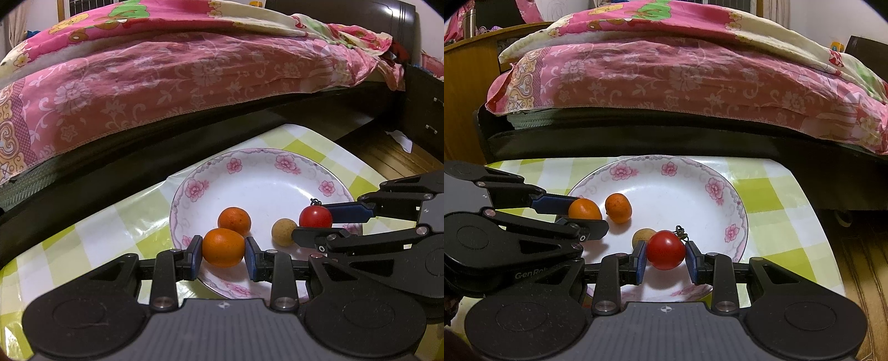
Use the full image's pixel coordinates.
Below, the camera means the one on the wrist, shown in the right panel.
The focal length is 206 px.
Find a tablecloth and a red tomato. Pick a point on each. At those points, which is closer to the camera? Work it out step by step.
Tablecloth: pixel (771, 194), depth ≈ 23.7 cm
Red tomato: pixel (664, 249), depth ≈ 12.8 cm
Comparison: 12.8 < 23.7
Answer: red tomato
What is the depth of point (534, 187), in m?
0.147
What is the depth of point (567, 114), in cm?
27.7
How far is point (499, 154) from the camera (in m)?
0.295
